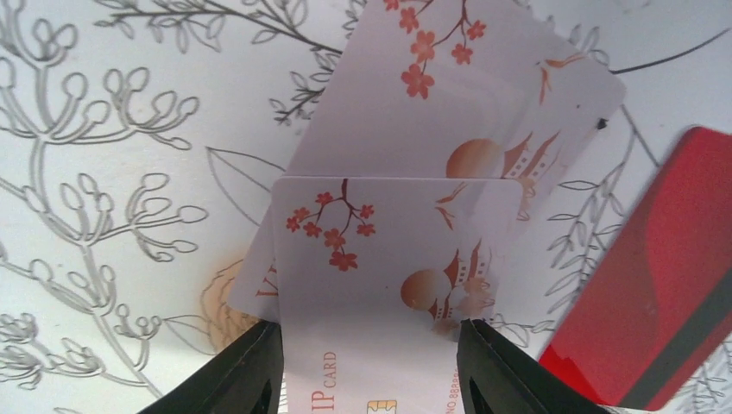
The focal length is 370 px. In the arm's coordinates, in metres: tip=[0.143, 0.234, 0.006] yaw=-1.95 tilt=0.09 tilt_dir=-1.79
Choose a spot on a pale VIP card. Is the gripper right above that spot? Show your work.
Pale VIP card: pixel (389, 249)
Going straight down, the gripper lands at: (374, 338)
Error right in the picture ~ 0.004 m
Error up in the picture ~ 0.027 m
Picture right, in the arm's axes = (cos(yaw), sin(yaw)) = (cos(-1.95), sin(-1.95)) = (-0.370, -0.929)
Picture up, in the arm's axes = (-sin(yaw), cos(yaw)) = (0.929, -0.370)
Move = error right * picture right + error up * picture up = 0.004 * (-0.370, -0.929) + 0.027 * (0.929, -0.370) = (0.024, -0.014) m
New position = tip + move = (0.143, 0.234) + (0.024, -0.014) = (0.167, 0.220) m
Distance to move = sqrt(0.024**2 + (-0.014)**2) = 0.028 m
Lined up (within 0.02 m)? 0.028 >= 0.02, so no
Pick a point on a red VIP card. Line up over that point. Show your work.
Red VIP card: pixel (646, 325)
Going straight down, the gripper lands at: (374, 338)
Error right in the picture ~ 0.077 m
Error up in the picture ~ -0.005 m (measured parallel to the ground, though from here the point appears above the landing spot)
Picture right, in the arm's axes = (cos(yaw), sin(yaw)) = (cos(-1.95), sin(-1.95)) = (-0.370, -0.929)
Picture up, in the arm's axes = (-sin(yaw), cos(yaw)) = (0.929, -0.370)
Move = error right * picture right + error up * picture up = 0.077 * (-0.370, -0.929) + (-0.005) * (0.929, -0.370) = (-0.033, -0.070) m
New position = tip + move = (0.143, 0.234) + (-0.033, -0.070) = (0.110, 0.164) m
Distance to move = sqrt((-0.033)**2 + (-0.070)**2) = 0.077 m
Lined up before moving (within 0.02 m)? 0.077 >= 0.02, so no
